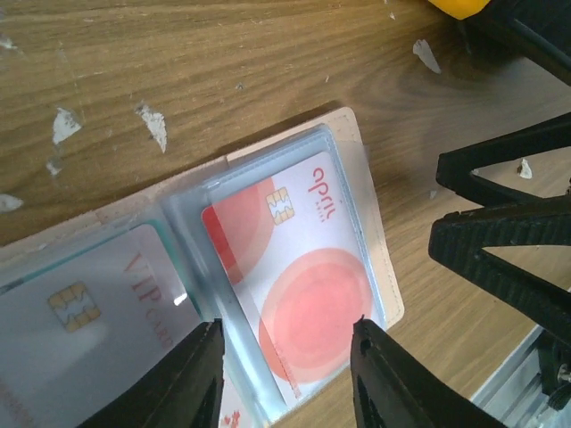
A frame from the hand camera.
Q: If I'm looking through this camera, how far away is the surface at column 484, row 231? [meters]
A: 0.107
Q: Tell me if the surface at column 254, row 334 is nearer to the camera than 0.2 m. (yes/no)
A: yes
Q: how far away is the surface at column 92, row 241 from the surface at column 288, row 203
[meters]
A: 0.062
